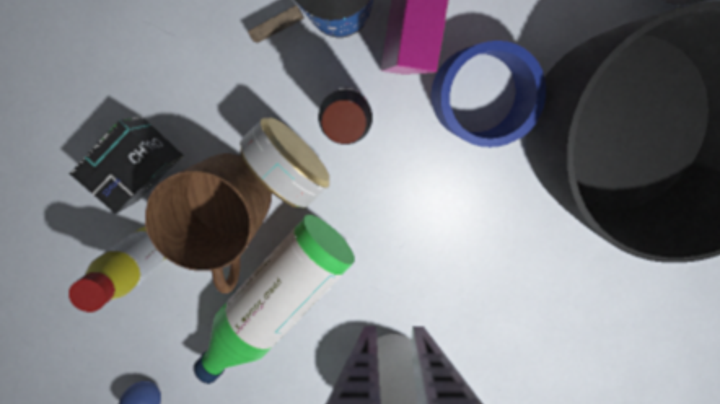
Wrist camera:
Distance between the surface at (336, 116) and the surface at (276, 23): 5.5 inches
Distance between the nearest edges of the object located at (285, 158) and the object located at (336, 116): 1.2 inches
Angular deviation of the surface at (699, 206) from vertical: 5°
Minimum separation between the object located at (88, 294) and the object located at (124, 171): 1.1 inches
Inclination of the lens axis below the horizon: 72°
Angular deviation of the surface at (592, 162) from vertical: 90°
